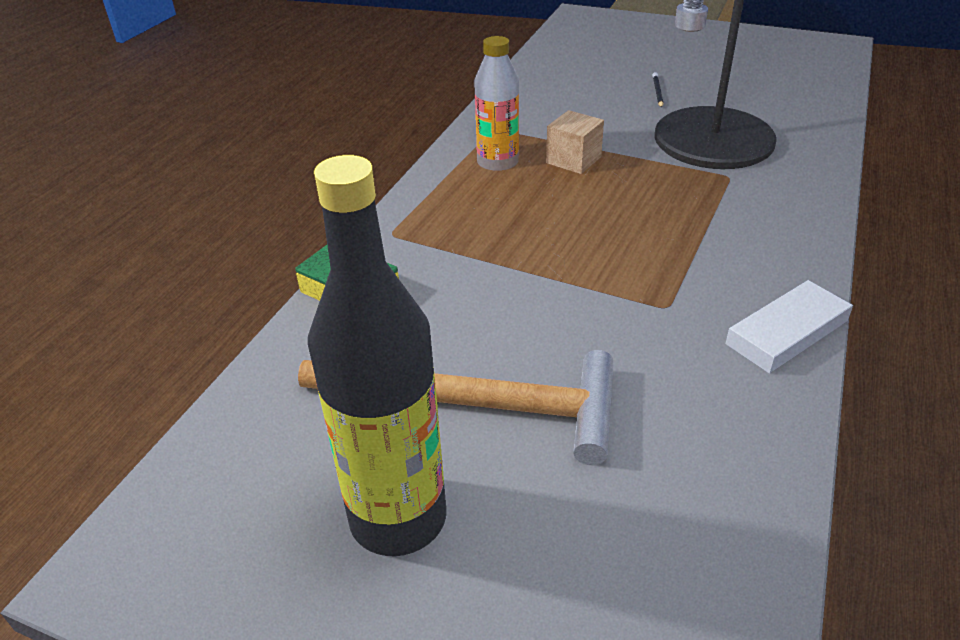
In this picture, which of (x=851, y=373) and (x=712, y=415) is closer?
(x=712, y=415)

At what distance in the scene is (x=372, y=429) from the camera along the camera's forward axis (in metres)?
0.492

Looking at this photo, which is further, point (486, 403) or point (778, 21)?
point (778, 21)

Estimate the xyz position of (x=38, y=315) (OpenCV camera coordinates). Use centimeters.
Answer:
(-115.1, -1.2, 206.4)

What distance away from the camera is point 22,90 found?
3.144 m

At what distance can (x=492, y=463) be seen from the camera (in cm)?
64.6

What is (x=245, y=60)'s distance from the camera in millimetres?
3313

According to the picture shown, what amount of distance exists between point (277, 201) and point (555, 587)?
2093mm

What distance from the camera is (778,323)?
2.415ft

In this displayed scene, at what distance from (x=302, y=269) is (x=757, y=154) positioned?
58.1cm

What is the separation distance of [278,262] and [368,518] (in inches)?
68.97

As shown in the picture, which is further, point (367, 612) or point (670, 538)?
point (670, 538)

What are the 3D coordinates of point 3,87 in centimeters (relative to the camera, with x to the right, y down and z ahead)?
(-191.0, -93.2, 317.1)

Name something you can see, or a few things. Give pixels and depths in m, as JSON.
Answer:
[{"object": "bottle", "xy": [497, 107], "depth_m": 0.948}, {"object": "hammer", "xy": [535, 400], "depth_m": 0.670}]

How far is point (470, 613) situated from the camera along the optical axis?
547 mm

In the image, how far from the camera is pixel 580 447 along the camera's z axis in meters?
0.630

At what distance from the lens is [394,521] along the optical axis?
555mm

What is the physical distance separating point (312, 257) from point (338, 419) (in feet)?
1.164
